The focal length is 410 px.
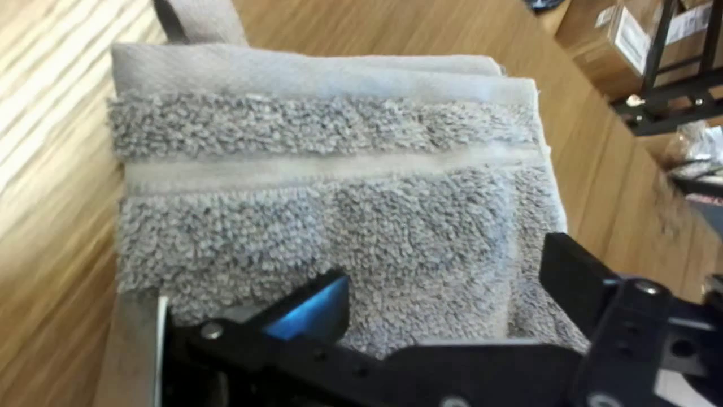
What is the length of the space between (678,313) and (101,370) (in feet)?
0.490

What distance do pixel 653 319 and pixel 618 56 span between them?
3.720ft

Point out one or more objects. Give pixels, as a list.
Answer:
- towel (338,226)

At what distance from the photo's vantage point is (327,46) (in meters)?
0.153

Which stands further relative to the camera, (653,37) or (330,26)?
(653,37)

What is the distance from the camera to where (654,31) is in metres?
1.069

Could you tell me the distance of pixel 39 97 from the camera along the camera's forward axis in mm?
110

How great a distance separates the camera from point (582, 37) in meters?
1.070

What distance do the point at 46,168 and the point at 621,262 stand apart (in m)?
0.255

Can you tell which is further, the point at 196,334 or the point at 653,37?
the point at 653,37

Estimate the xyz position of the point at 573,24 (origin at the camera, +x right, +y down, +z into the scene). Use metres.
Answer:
(0.575, -0.491, 1.127)

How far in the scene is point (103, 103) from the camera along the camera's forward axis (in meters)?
0.117

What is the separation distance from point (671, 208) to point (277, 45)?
0.832 ft

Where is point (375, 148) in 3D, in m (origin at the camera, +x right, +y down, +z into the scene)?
(0.005, -0.020, 0.145)

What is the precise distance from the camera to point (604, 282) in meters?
0.118

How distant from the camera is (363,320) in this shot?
0.457 feet

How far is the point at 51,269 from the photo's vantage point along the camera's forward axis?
0.107 metres

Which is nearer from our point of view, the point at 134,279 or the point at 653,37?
the point at 134,279
